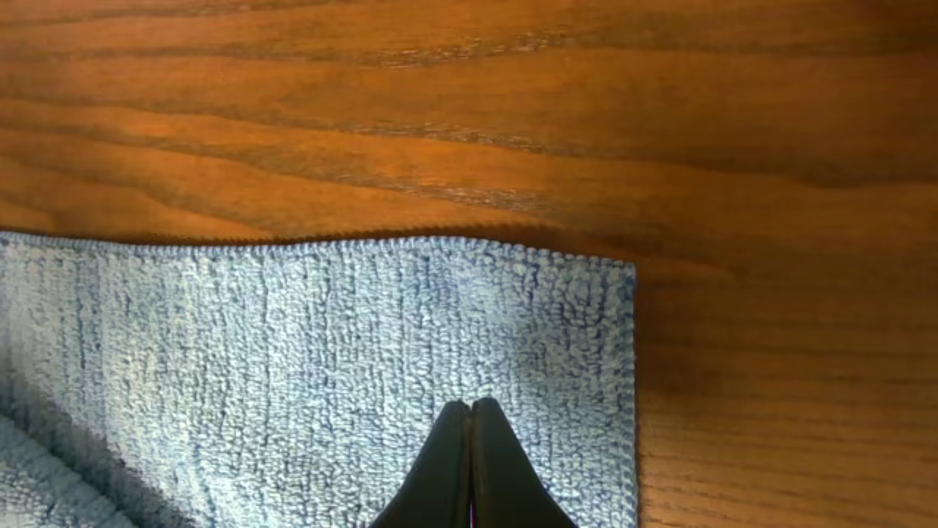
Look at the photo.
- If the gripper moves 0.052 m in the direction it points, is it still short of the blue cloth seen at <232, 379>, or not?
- No
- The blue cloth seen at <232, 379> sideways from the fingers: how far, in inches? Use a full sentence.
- The off-center distance of the blue cloth seen at <232, 379> from the gripper centerline is 2.7 in left.
